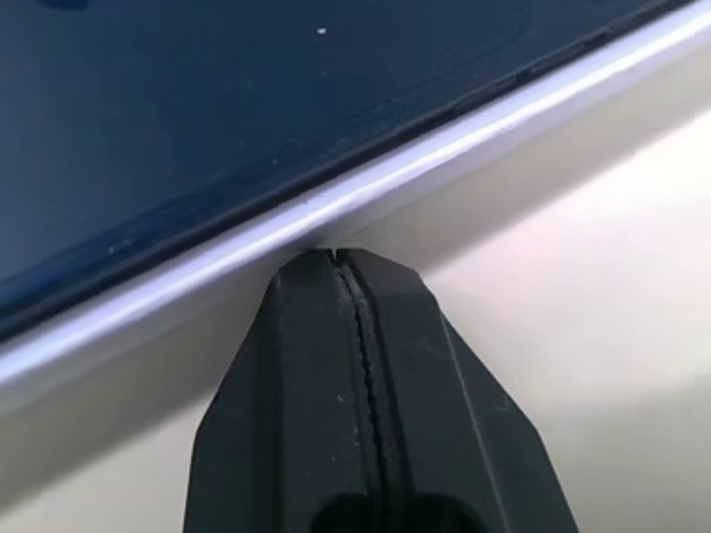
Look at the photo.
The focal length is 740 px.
Would you say point (36, 355) sits under 3 centimeters away from the camera? True or false?
Answer: False.
Can you estimate how far point (500, 435) is from point (36, 355)? In cm, please.
Answer: 4.7 centimeters.
How far away does point (8, 112) sit from the point where this was shot? In cm, please.
Answer: 7.7 centimeters.
